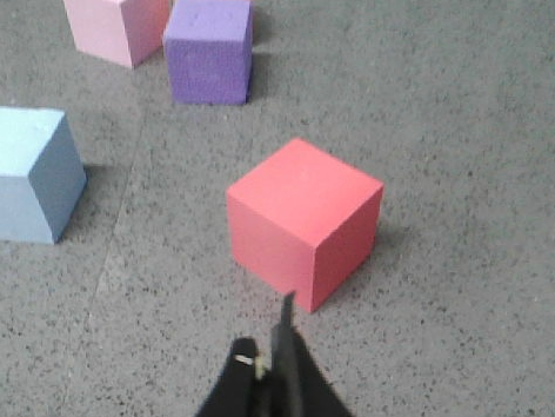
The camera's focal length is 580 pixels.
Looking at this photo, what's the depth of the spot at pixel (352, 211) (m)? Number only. 0.298
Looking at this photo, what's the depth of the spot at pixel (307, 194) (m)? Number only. 0.306
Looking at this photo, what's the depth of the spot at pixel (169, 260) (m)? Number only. 0.351
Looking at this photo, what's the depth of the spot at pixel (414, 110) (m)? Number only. 0.455
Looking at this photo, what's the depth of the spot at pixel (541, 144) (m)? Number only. 0.429
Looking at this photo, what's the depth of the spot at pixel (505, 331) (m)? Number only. 0.319
